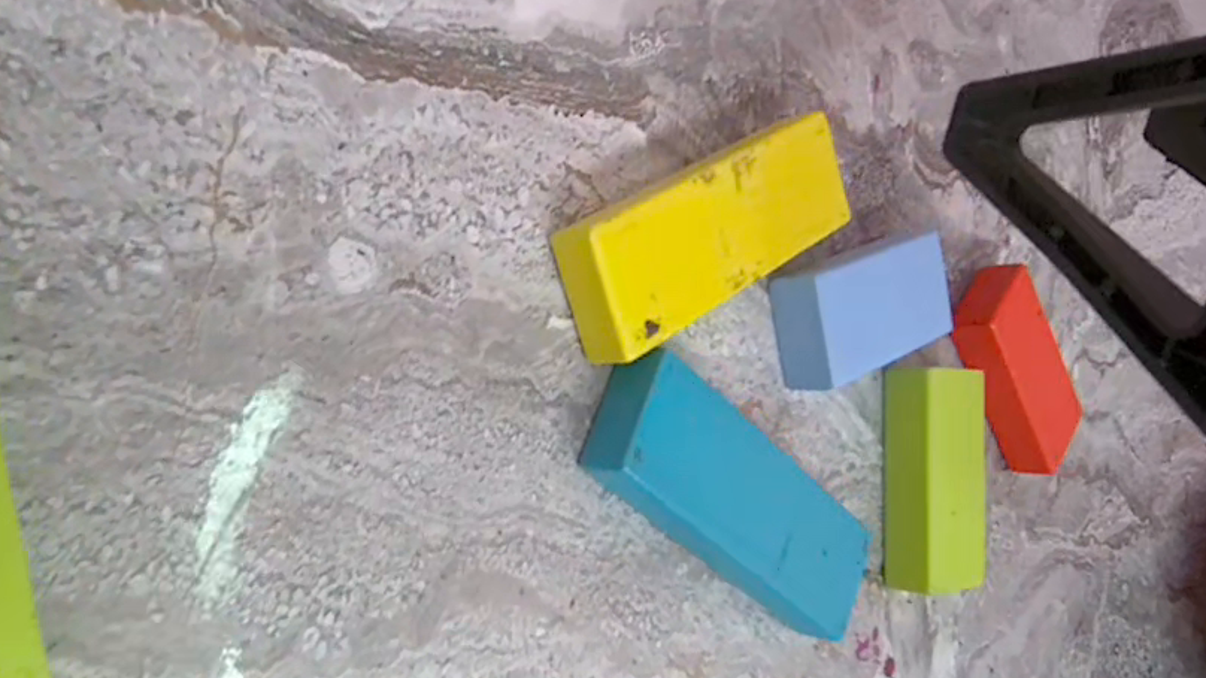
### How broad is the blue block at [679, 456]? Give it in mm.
About 32 mm across.

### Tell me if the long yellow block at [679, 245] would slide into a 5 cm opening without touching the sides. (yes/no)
Yes.

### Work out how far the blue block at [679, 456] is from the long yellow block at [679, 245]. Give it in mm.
About 44 mm, straight-line.

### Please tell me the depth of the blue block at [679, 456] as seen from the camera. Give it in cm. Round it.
It's 22 cm away.

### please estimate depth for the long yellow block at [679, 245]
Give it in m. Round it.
It's about 0.23 m away.

